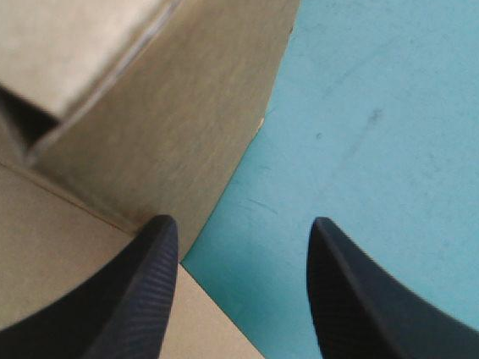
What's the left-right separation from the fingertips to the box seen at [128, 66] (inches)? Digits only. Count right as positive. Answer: -0.8
